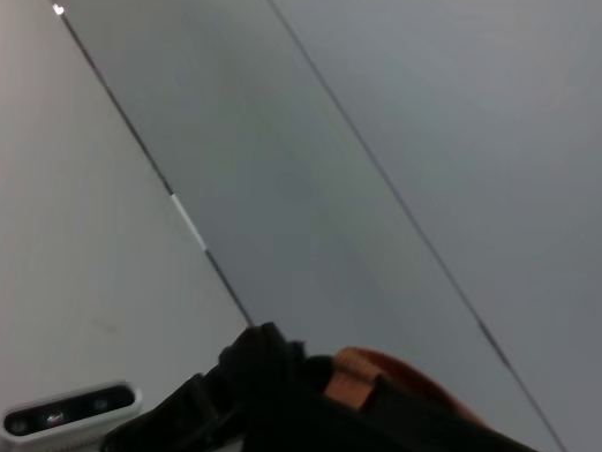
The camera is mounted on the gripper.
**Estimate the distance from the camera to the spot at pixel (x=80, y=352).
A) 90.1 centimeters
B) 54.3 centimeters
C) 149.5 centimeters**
A) 90.1 centimeters

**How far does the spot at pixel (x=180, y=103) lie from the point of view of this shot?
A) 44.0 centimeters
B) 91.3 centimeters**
B) 91.3 centimeters

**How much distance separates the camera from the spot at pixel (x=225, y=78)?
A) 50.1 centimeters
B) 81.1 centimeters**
B) 81.1 centimeters

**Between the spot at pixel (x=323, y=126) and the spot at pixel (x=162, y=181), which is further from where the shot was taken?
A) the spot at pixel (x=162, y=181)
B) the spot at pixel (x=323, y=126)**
A) the spot at pixel (x=162, y=181)

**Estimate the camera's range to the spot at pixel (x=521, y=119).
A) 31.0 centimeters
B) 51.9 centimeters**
B) 51.9 centimeters

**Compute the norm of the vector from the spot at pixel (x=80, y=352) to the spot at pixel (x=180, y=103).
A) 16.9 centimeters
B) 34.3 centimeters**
B) 34.3 centimeters

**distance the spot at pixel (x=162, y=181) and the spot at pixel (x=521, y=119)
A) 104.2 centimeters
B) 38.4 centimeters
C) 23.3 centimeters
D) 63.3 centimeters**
D) 63.3 centimeters

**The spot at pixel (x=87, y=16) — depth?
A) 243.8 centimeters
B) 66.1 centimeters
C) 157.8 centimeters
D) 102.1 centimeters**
D) 102.1 centimeters

